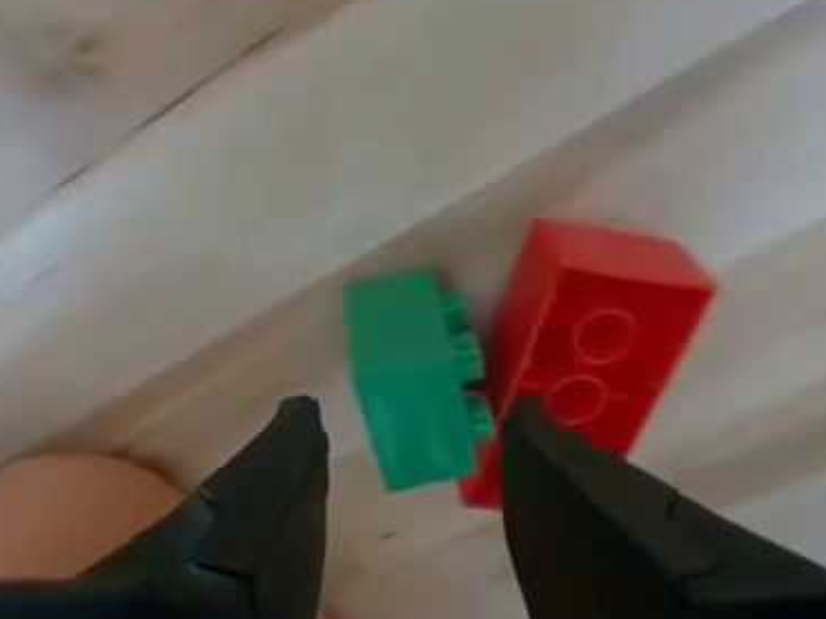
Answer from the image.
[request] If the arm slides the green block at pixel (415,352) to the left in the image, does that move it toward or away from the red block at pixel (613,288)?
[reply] away from
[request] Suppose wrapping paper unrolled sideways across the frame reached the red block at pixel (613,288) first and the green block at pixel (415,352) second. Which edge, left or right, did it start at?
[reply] right
